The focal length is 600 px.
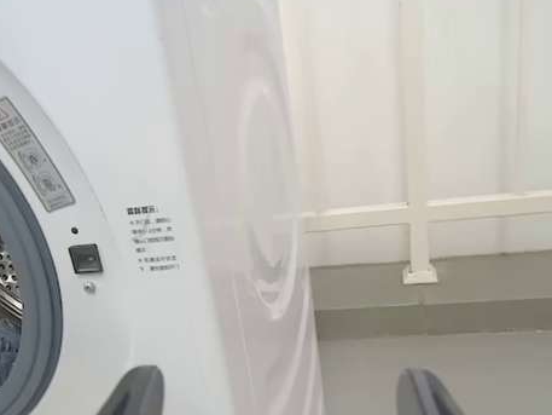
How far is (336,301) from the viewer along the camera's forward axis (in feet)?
4.303

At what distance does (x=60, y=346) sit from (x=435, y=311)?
933 millimetres

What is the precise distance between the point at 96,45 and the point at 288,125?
415 millimetres

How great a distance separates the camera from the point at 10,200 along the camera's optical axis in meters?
0.440

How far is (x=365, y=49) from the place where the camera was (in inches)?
54.41

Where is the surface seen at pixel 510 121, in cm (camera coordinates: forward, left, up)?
(136.5, -50.3, 18.1)

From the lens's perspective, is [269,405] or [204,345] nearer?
[204,345]

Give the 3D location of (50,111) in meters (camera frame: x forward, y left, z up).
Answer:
(0.399, 0.148, 0.060)

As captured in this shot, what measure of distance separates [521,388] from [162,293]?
0.826m

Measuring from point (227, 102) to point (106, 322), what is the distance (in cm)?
20.0

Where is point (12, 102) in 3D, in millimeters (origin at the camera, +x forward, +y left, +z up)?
(421, 181, 70)

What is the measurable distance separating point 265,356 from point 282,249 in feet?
0.535

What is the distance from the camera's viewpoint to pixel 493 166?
4.556 ft

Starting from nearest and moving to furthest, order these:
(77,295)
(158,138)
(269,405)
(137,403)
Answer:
(137,403) < (158,138) < (77,295) < (269,405)

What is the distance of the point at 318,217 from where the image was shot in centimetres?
140.3

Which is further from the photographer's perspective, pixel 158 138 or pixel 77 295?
pixel 77 295

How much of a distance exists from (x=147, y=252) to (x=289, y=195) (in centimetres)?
37.1

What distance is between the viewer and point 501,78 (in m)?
1.352

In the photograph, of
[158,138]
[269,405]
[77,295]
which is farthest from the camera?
[269,405]

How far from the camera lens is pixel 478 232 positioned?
4.793ft

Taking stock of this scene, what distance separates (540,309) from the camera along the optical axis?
1.206 m

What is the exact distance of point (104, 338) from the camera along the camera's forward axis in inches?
18.03
